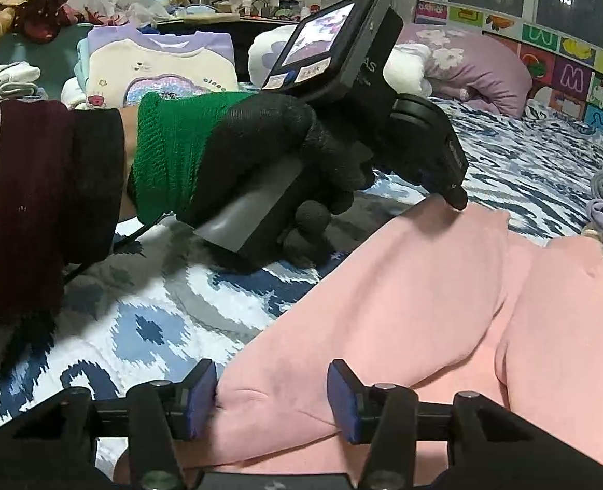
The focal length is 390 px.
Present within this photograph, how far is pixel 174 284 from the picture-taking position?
213mm

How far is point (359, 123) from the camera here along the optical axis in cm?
21.3

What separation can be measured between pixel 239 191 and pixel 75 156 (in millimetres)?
89

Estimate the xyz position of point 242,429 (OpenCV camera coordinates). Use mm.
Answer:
(-21, 66, 127)

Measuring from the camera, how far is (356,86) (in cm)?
19.3

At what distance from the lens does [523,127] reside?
0.997m

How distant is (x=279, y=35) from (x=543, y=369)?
0.443 metres

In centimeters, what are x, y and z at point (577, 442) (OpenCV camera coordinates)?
(12.7, 8.4, 12.4)

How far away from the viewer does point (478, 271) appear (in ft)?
0.748

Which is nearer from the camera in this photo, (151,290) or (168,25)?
(151,290)

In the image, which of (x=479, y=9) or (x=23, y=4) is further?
(x=479, y=9)

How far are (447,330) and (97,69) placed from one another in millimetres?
512

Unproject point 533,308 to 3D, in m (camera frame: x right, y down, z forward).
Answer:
(0.143, 0.035, 0.204)

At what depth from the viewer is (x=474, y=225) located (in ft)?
0.909

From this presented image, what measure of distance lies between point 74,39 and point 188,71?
80.8cm

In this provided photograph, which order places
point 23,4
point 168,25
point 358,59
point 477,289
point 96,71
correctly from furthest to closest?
1. point 168,25
2. point 23,4
3. point 96,71
4. point 477,289
5. point 358,59

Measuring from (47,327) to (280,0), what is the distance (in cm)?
226.9

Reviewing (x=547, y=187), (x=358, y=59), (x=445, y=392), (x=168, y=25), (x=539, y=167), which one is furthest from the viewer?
(x=168, y=25)

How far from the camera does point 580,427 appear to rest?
130 millimetres

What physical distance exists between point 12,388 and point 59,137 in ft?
0.397

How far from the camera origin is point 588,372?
0.518 feet

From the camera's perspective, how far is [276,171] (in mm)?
209
